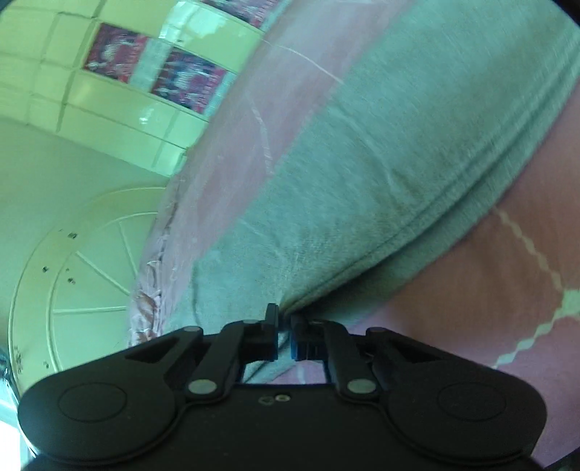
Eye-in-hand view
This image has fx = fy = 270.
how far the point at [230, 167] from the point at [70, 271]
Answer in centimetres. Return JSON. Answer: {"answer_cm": 108.5}
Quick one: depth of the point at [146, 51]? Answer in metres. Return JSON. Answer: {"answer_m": 1.271}
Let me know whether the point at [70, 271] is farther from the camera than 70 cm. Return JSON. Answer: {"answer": true}
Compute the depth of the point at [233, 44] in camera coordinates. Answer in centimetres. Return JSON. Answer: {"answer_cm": 139.2}
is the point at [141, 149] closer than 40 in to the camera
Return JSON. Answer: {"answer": false}
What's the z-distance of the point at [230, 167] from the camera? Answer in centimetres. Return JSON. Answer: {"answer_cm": 50.7}
